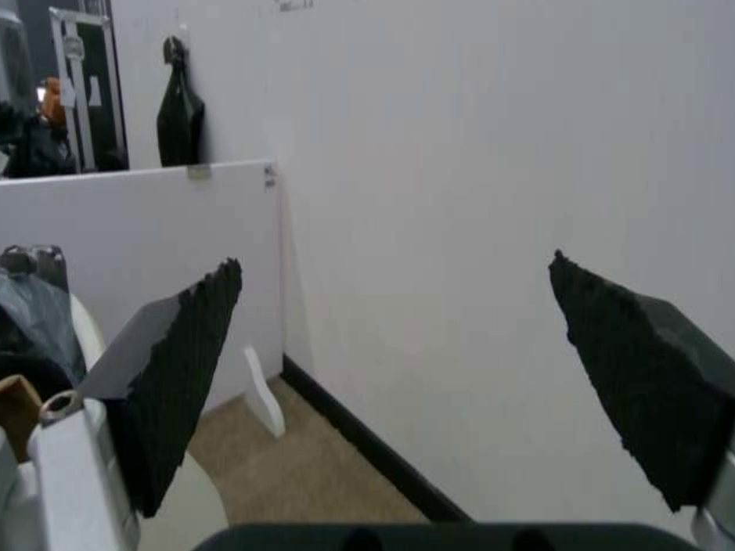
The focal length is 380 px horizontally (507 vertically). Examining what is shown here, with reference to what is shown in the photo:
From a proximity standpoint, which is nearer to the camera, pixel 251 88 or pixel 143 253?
pixel 143 253

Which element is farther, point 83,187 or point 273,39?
point 273,39

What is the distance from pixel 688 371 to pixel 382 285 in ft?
1.956

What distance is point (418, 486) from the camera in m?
0.674

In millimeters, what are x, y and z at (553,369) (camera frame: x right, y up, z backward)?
(233, -89, -478)

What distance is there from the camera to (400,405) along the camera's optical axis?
68.5 centimetres

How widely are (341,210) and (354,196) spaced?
0.140 ft

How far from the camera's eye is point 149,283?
68.3 cm

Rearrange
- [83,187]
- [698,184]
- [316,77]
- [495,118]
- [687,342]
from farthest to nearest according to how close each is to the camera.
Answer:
1. [316,77]
2. [83,187]
3. [495,118]
4. [698,184]
5. [687,342]

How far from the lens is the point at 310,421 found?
836mm

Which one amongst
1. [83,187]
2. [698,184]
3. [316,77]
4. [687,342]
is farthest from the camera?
[316,77]

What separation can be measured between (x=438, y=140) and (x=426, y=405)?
32.1 centimetres

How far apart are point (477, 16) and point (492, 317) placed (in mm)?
296

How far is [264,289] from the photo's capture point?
858mm

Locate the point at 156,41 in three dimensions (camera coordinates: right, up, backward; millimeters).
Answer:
(-675, 564, -1220)

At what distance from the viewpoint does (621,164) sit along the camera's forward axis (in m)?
0.396

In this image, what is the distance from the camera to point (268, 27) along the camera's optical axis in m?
0.813

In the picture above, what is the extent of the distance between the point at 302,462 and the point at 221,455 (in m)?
0.158

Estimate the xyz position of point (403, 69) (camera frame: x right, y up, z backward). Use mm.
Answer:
(54, 234, -578)

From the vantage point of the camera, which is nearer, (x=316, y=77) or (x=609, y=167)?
(x=609, y=167)

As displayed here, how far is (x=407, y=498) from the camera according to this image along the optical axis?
68.8 centimetres

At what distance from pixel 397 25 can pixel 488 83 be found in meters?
0.172

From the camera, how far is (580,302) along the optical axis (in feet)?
0.359
